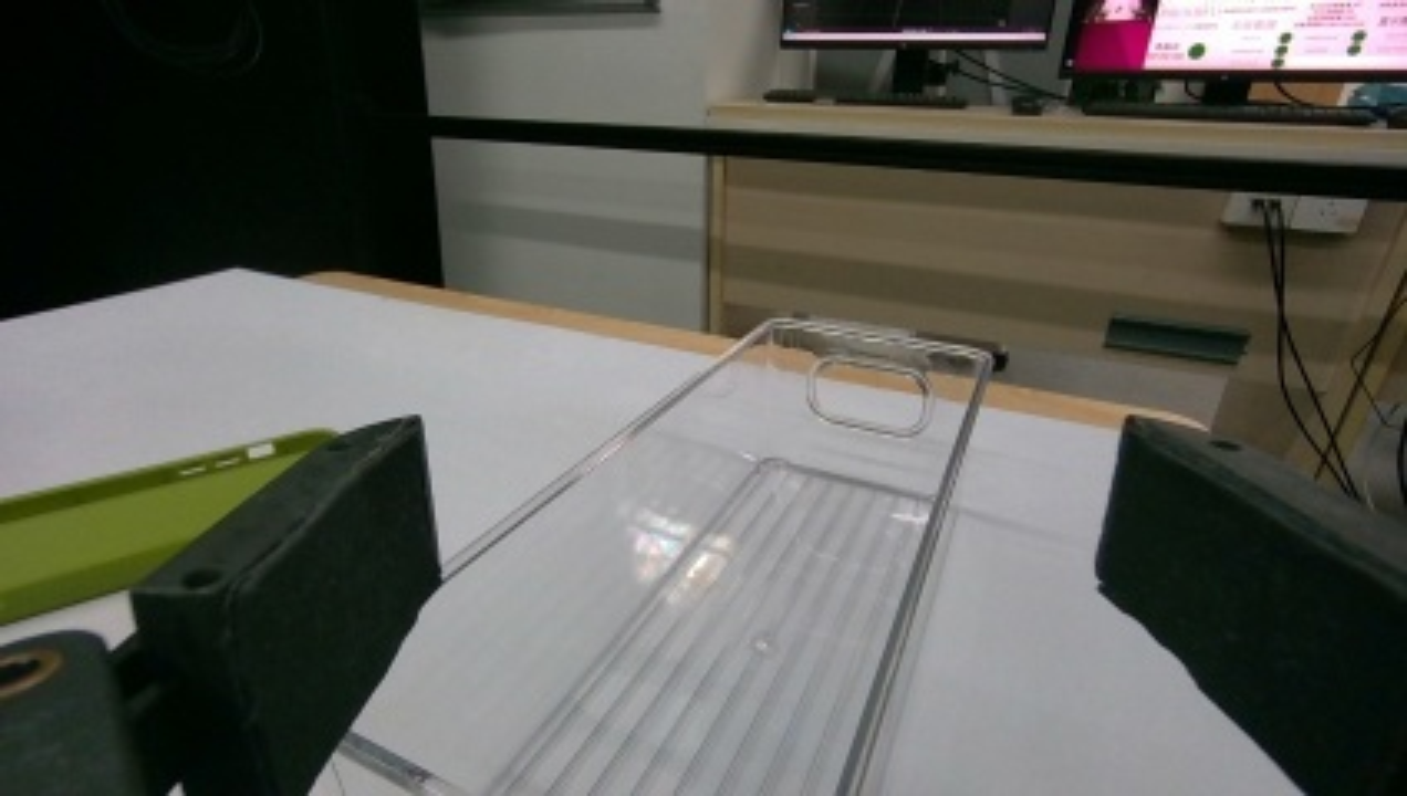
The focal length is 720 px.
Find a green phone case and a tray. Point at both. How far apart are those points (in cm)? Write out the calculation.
Green phone case: pixel (91, 532), depth ≈ 28.5 cm
Tray: pixel (652, 651), depth ≈ 23.5 cm
Offset across the image ≈ 22.9 cm
Depth offset = 28.5 − 23.5 = 5.0 cm
Distance = √(offset across the image² + depth offset²) = √(22.9² + 5.0²) = 23.4 cm
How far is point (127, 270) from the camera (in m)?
1.274
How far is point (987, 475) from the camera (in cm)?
34.9
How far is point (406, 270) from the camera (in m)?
1.634
